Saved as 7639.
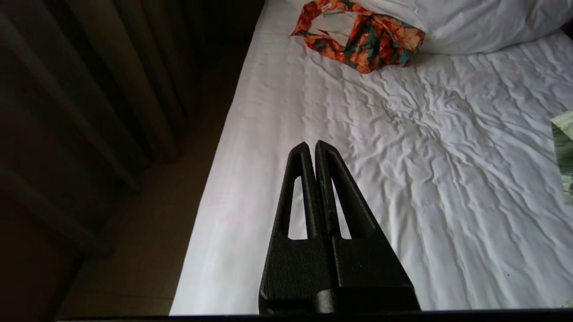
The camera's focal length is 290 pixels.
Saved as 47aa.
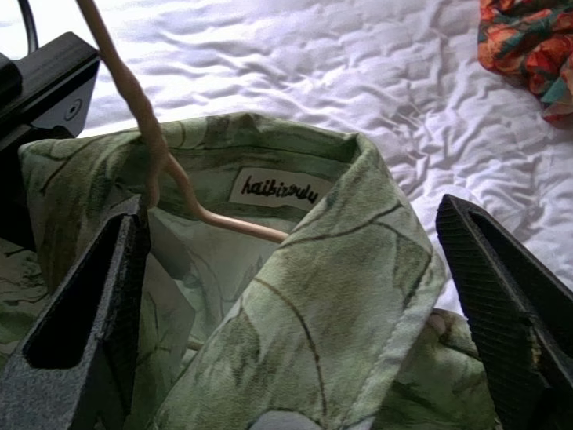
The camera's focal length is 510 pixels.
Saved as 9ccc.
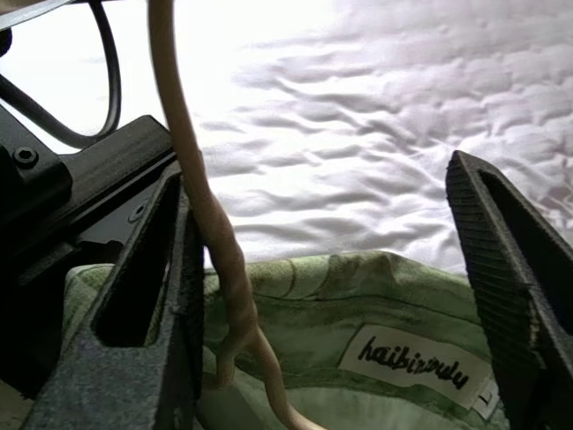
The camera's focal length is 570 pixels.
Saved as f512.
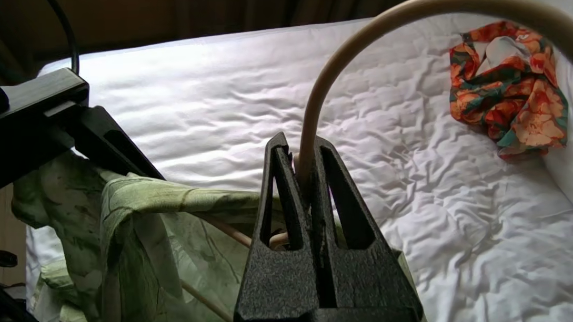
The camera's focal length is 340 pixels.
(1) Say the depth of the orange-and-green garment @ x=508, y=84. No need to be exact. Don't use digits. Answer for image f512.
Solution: Seven hundred seventy-one millimetres
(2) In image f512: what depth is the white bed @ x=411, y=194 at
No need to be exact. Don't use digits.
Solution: Seven hundred millimetres
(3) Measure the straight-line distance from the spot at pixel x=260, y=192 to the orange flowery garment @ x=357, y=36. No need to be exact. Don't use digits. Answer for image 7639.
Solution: Six hundred twenty-eight millimetres
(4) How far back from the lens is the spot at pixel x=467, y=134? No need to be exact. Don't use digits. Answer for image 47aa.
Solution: Eight hundred seven millimetres
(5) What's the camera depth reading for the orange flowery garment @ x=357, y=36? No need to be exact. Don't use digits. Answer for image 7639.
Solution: Nine hundred forty millimetres
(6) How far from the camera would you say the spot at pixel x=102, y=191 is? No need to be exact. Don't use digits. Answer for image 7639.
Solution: One thousand two hundred fifty-six millimetres
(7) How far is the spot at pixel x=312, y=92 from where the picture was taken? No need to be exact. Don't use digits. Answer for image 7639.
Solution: Eight hundred ninety-four millimetres
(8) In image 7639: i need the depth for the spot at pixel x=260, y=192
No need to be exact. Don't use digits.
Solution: Six hundred seventy-three millimetres
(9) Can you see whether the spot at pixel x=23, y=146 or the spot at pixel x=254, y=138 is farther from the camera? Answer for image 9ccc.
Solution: The spot at pixel x=254, y=138
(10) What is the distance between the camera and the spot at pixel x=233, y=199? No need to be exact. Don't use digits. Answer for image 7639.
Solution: Six hundred sixty-four millimetres
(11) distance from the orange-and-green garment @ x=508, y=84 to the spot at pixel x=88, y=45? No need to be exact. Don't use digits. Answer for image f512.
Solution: One thousand seven hundred seventy-nine millimetres
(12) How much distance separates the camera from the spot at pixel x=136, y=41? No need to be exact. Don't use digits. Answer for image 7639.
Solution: One thousand thirty-six millimetres
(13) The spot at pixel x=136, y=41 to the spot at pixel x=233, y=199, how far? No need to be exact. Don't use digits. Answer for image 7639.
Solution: Seven hundred seventy-one millimetres
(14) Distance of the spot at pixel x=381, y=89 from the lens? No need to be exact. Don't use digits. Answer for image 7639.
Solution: Nine hundred two millimetres
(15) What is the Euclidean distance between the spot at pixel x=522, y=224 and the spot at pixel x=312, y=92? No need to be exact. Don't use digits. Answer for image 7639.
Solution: Six hundred twenty millimetres
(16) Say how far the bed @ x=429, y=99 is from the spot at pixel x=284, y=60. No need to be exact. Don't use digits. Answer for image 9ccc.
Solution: Two hundred eight millimetres
